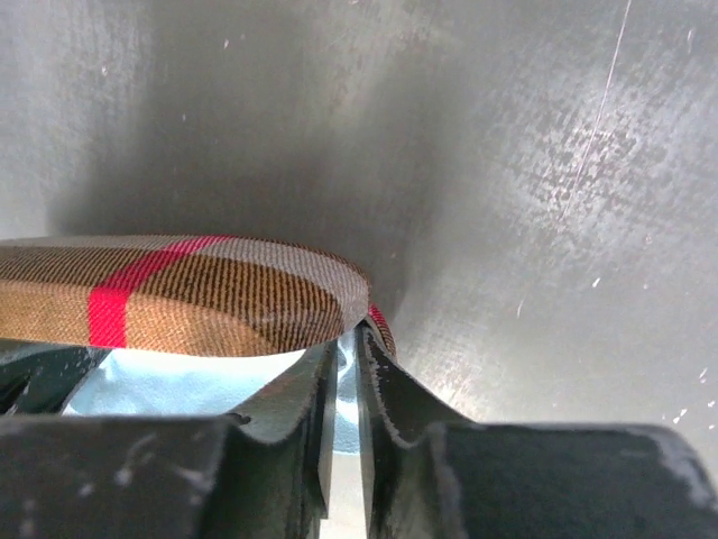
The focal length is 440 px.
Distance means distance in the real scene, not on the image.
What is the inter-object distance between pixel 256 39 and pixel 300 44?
1.3 cm

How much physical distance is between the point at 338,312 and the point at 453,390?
0.080 m

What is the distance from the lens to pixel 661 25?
103 mm

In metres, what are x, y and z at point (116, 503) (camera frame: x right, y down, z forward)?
(-0.017, 0.016, 0.030)

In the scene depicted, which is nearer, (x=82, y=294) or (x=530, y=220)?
(x=82, y=294)

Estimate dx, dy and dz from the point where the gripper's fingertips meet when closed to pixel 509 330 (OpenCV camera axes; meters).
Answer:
(0.057, 0.000, 0.005)

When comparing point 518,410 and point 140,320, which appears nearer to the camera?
point 140,320

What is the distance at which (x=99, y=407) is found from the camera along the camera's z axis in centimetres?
18.7

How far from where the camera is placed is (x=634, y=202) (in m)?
0.124

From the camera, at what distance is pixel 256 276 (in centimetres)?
11.1

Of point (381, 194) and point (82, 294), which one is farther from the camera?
point (381, 194)

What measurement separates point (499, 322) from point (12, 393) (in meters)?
0.168

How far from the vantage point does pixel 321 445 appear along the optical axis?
0.315ft

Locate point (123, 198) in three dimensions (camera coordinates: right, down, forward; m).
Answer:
(-0.087, -0.028, 0.161)

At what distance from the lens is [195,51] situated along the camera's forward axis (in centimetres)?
12.9

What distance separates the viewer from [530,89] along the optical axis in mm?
115

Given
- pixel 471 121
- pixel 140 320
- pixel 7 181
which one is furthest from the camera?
pixel 7 181

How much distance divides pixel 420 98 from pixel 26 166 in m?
0.148

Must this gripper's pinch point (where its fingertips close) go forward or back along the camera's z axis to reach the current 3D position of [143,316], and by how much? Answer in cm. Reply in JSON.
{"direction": "back", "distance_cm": 4.8}

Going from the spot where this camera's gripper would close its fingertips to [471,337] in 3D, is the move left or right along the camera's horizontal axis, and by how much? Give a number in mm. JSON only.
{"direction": "right", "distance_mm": 44}

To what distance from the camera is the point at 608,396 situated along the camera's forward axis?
158 mm

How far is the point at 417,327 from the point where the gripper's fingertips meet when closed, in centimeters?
2.8

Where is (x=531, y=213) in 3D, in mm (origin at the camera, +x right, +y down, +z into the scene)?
(52, -18, 132)

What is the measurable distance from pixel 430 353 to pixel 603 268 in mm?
66

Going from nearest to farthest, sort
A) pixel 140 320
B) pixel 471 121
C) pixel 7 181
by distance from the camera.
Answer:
1. pixel 140 320
2. pixel 471 121
3. pixel 7 181

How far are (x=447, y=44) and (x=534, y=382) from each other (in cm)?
11.9

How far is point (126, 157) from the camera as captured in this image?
152 mm
